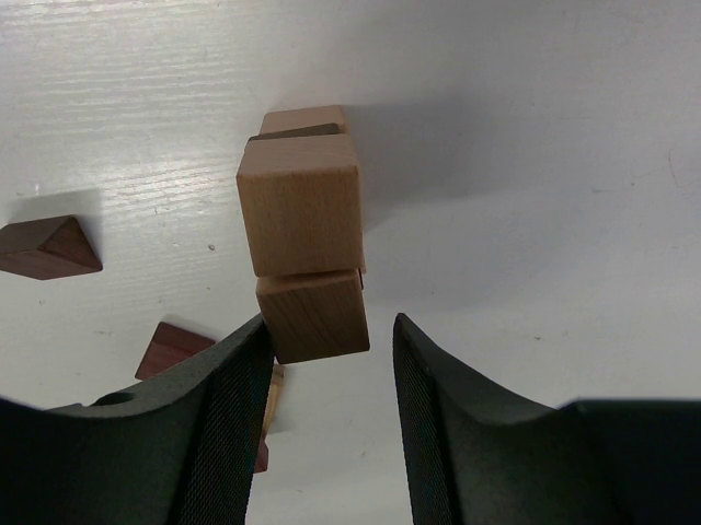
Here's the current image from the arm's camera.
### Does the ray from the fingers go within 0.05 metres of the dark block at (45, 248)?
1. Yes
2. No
2

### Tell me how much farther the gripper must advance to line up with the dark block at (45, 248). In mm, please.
24 millimetres

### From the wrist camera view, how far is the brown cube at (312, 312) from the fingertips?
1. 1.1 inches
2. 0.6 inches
1

